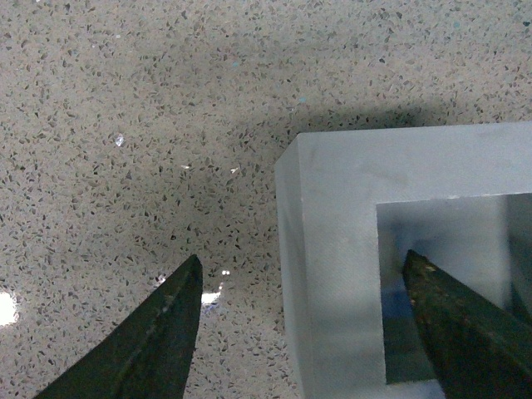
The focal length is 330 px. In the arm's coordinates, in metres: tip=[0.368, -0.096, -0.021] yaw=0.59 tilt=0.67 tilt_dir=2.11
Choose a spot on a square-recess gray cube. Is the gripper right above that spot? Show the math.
Square-recess gray cube: at (327, 250)
Spot straight below the gripper: (298, 264)
Gap right in the image ≈ 0.005 m
Gap up in the image ≈ 0.004 m
Image right, in the arm's axes = (cos(yaw), sin(yaw)) = (cos(0.59), sin(0.59)) = (0.831, 0.556)
Image up, in the arm's axes = (-sin(yaw), cos(yaw)) = (-0.556, 0.831)
Move = gap right × image right + gap up × image up = 0.005 × (0.831, 0.556) + 0.004 × (-0.556, 0.831) = (0.002, 0.006) m
Goal = tip + move = (0.368, -0.096) + (0.002, 0.006) = (0.370, -0.090) m
Length of the move = √(0.002² + 0.006²) = 0.006 m
Lined up (within 0.02 m)? 0.006 < 0.02, so yes
